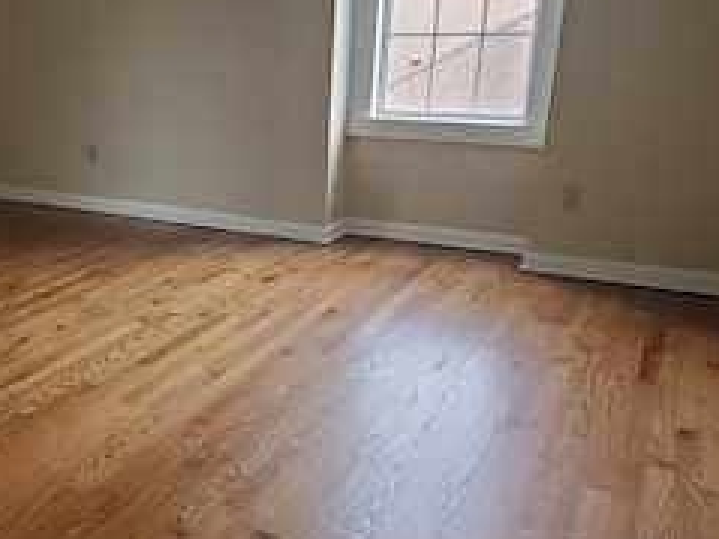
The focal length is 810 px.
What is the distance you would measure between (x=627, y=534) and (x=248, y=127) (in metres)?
2.85

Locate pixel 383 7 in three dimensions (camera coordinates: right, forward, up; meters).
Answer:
(0.07, 3.99, 1.22)

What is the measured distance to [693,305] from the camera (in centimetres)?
346

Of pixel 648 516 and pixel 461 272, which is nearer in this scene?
pixel 648 516

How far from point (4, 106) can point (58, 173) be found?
1.80ft

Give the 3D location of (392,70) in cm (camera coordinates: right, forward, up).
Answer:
(12, 408, 95)

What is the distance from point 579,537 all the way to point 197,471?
0.86 metres

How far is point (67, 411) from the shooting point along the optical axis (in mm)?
2175

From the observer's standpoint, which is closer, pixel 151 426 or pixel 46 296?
pixel 151 426

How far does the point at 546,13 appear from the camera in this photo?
3.74 metres

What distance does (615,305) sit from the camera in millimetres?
3406

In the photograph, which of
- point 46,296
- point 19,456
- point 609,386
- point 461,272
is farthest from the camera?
point 461,272

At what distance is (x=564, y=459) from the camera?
2.17m

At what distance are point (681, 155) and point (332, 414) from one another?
6.40 ft

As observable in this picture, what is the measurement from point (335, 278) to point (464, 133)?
0.95 m

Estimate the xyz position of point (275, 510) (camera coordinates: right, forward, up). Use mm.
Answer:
(-197, 1816, -547)

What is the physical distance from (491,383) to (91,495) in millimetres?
1298

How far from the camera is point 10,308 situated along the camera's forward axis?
9.67 ft

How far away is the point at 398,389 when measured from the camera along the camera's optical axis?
250 cm

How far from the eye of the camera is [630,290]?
3.61 metres

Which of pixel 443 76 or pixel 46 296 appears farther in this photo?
pixel 443 76

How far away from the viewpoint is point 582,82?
3.56 m

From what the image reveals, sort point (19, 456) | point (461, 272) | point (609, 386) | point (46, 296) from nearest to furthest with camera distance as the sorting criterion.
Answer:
point (19, 456) → point (609, 386) → point (46, 296) → point (461, 272)
